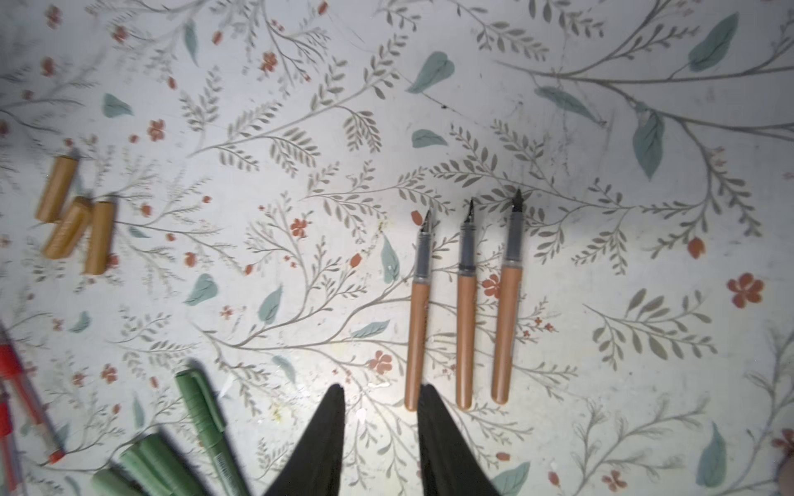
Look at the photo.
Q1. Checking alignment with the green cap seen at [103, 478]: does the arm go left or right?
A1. left

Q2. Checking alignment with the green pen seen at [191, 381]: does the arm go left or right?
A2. left

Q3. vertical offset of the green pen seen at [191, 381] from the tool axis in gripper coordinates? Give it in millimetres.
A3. down by 97 mm

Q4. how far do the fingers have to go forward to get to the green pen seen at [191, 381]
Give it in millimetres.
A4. 84 mm

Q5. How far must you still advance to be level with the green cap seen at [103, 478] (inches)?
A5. 2.5 in

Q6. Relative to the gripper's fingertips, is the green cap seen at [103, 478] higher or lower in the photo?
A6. lower

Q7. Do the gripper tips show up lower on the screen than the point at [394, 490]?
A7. no

